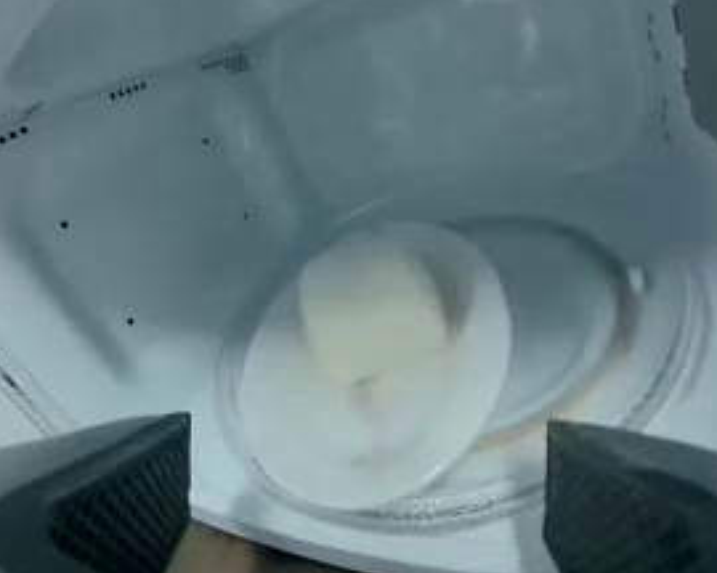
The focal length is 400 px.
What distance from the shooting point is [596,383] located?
134 mm

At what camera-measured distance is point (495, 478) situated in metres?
0.124

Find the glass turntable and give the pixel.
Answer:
(588, 319)

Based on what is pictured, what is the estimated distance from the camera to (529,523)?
0.362ft

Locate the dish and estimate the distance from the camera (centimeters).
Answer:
(365, 362), 16.8 centimeters

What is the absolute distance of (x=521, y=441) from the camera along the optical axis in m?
0.129

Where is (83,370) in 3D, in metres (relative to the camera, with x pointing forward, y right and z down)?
(0.173, -0.131, 0.043)

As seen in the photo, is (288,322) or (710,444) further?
(288,322)

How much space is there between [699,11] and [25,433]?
0.341 meters

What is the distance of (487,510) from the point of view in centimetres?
11.9

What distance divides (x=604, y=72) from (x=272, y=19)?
23.7 centimetres

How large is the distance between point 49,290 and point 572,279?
24.8 centimetres

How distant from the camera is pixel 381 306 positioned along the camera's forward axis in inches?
6.56

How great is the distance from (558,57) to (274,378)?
0.266 meters

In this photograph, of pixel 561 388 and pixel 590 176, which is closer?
pixel 561 388

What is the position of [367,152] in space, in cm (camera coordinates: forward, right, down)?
(31.6, 0.7, -11.0)

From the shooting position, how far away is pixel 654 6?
15.0 centimetres

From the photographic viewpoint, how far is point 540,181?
27.1 centimetres

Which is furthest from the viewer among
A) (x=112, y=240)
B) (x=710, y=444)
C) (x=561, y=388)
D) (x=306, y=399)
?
(x=112, y=240)
